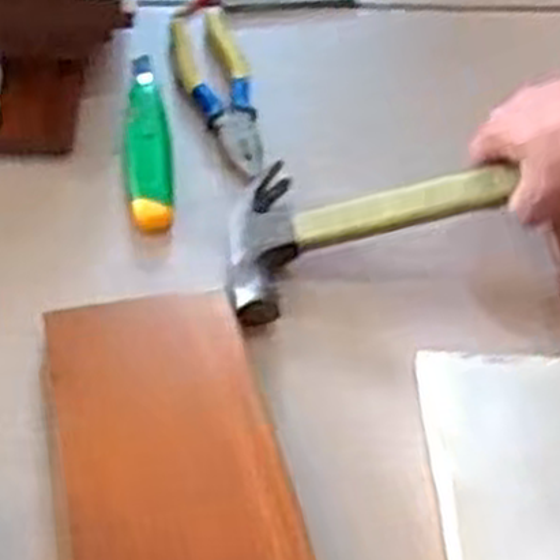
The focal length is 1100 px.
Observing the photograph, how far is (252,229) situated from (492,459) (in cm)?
21.1

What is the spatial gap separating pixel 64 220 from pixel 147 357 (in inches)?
5.92

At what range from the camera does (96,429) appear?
669mm

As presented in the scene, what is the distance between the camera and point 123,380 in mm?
699

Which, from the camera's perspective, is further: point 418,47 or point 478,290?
point 418,47

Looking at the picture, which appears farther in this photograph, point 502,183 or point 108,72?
point 108,72

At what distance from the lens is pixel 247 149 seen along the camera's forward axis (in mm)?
854

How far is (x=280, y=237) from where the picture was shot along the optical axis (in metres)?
0.767

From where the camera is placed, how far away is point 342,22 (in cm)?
101.1

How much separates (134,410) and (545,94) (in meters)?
0.332

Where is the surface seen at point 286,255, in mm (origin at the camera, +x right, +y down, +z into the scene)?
(4, -18, 777)

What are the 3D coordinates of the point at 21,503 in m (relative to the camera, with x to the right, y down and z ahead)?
(-0.158, 0.136, 0.678)

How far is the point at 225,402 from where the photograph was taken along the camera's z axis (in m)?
0.713

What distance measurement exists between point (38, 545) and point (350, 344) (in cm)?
24.2

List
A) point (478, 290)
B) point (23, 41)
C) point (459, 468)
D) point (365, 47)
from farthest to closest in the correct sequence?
point (365, 47)
point (23, 41)
point (478, 290)
point (459, 468)

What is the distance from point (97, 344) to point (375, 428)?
0.602 ft

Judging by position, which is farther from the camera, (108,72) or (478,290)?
(108,72)

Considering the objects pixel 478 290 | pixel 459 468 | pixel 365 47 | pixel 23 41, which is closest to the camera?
pixel 459 468

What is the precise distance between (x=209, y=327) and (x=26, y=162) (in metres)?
0.217

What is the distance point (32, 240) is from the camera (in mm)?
787

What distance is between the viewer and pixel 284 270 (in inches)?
30.77

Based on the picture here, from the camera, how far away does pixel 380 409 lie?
2.410 feet

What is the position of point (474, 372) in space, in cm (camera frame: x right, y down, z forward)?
(12.3, 5.7, 74.1)
